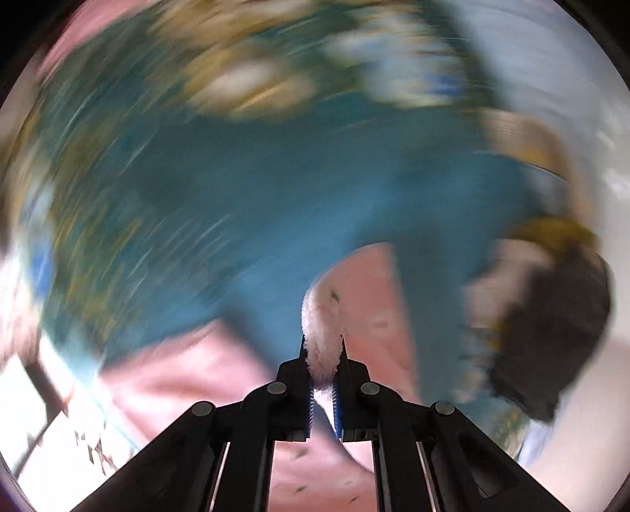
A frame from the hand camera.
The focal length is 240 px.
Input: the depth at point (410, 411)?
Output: Its depth is about 6.3 centimeters.
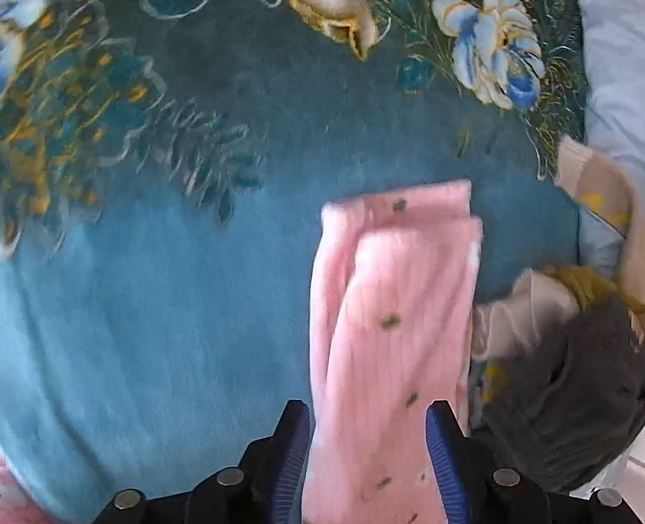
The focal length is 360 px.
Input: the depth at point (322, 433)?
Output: Its depth is about 28.1 centimeters.
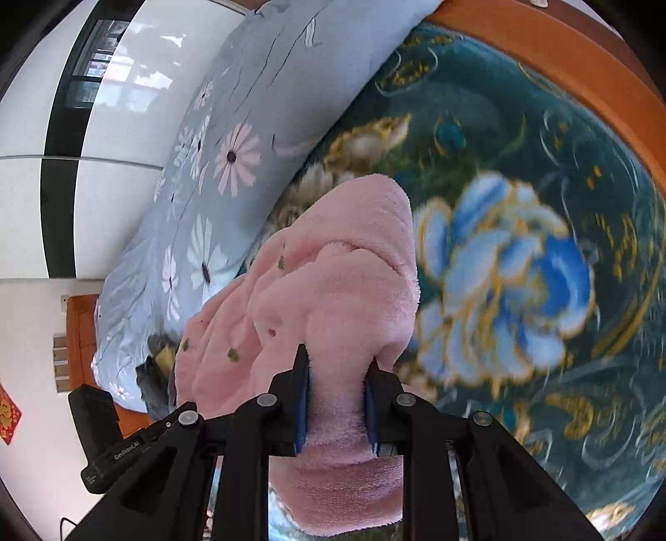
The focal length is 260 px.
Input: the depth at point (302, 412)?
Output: Its depth is about 8.0 centimeters.
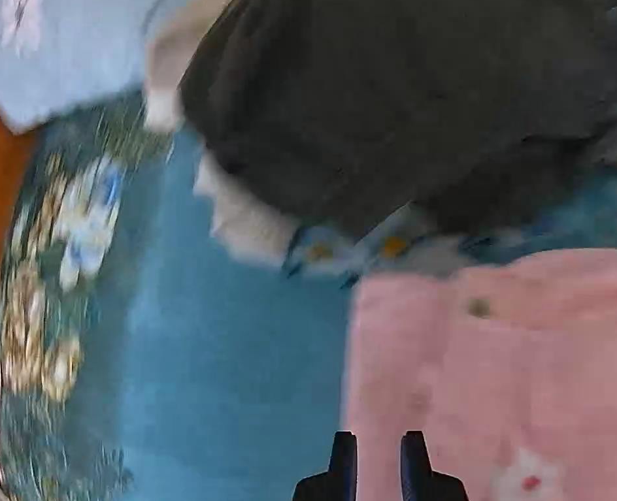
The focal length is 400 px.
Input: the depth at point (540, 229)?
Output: Its depth is about 26.2 centimeters.
